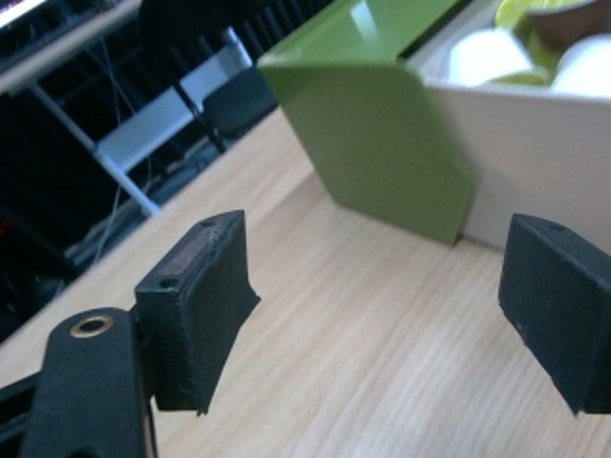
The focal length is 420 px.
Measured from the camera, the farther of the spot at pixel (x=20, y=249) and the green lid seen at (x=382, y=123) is the spot at pixel (x=20, y=249).
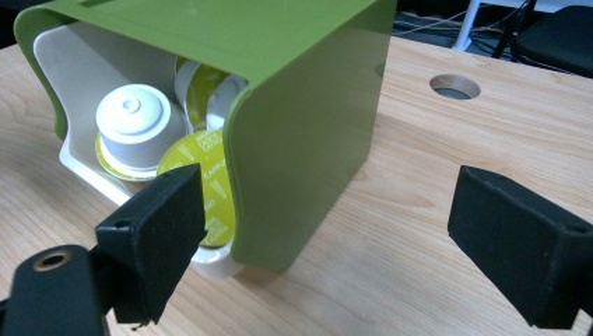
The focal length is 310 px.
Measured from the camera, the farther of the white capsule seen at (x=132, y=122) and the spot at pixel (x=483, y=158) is the spot at pixel (x=483, y=158).
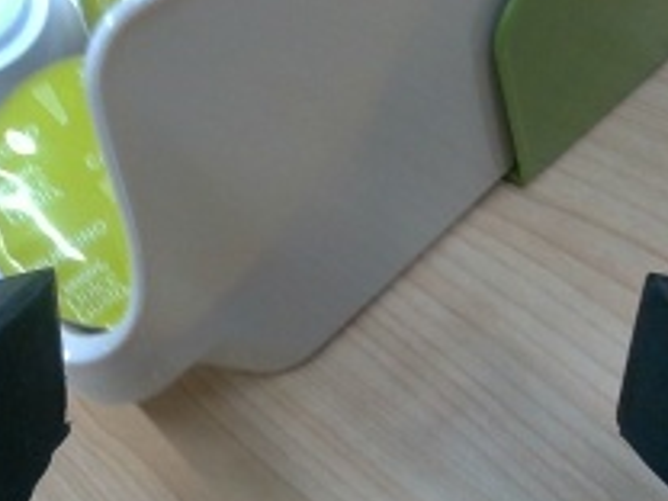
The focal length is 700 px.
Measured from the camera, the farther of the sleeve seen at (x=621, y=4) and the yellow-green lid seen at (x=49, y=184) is the sleeve.
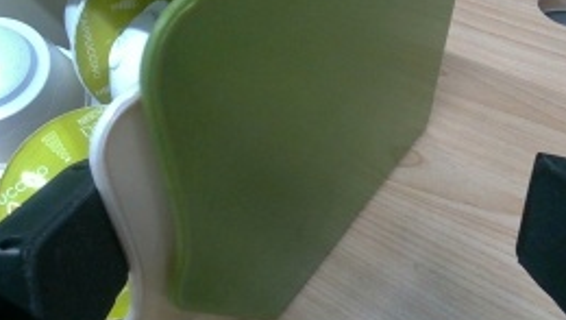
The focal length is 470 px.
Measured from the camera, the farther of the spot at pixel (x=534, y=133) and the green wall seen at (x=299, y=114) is the spot at pixel (x=534, y=133).
